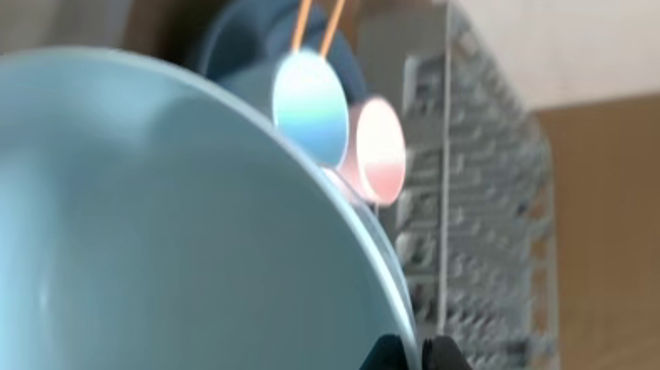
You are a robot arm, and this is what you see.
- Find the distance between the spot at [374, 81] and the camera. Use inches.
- 21.5 in.
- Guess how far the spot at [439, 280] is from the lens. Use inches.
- 17.9 in.
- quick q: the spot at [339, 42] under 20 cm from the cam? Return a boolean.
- False
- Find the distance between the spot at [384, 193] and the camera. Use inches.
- 15.9 in.
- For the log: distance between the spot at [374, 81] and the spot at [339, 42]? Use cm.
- 11.6 cm.
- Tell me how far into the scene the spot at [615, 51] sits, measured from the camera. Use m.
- 0.823 m.
